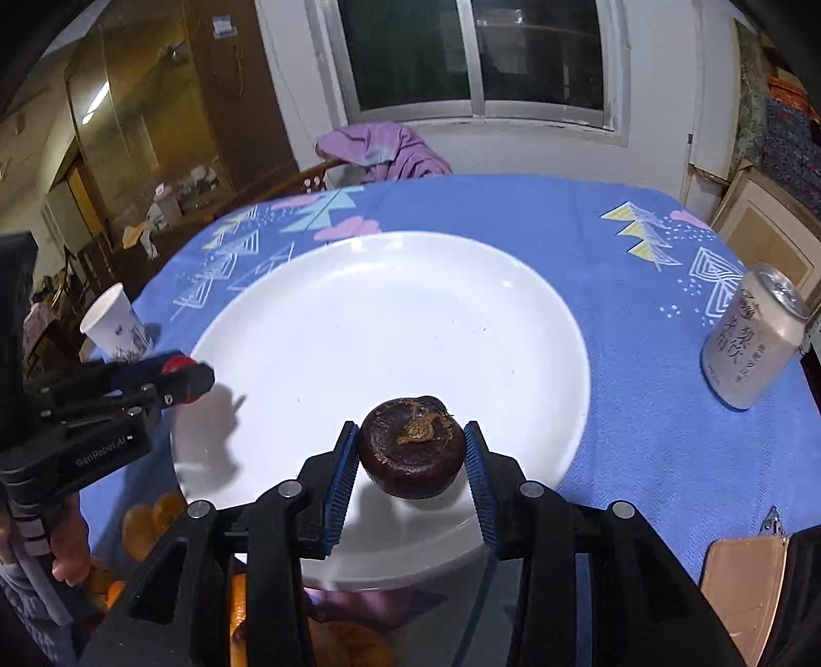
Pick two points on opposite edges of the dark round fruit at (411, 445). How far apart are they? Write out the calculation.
Actual size ≈ 3.9 cm
Edge pixels: (408, 397), (416, 500)
Apparent size = sqrt((416 - 408)^2 + (500 - 397)^2) = 103 px
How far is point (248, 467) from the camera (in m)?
0.161
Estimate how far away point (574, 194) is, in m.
0.346
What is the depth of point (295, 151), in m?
1.148
